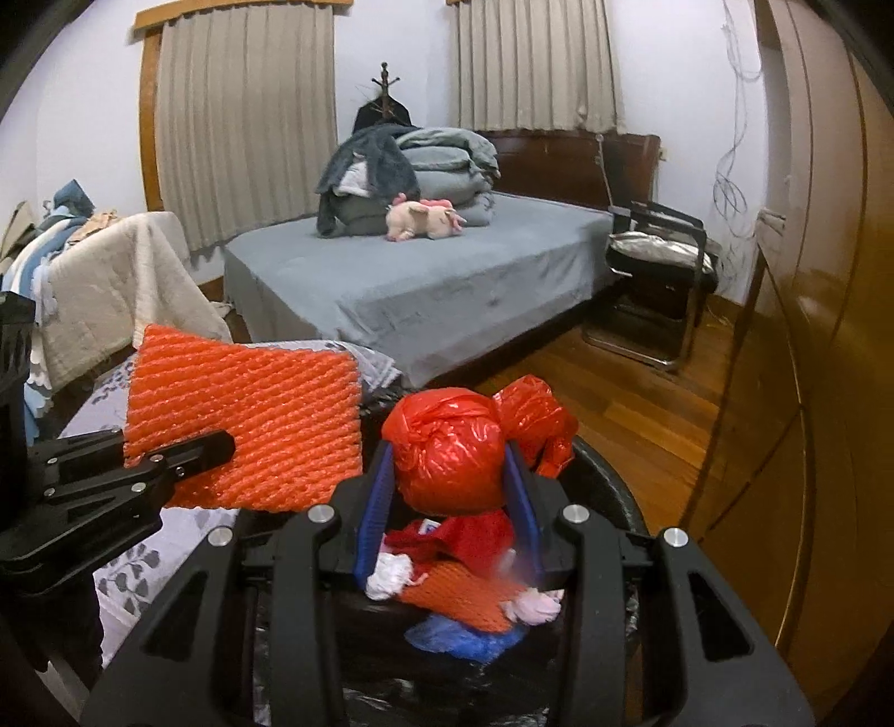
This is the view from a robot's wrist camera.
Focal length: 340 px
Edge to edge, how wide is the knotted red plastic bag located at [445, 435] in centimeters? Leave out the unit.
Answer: 3.8
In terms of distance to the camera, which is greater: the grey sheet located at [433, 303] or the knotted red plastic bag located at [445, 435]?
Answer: grey sheet
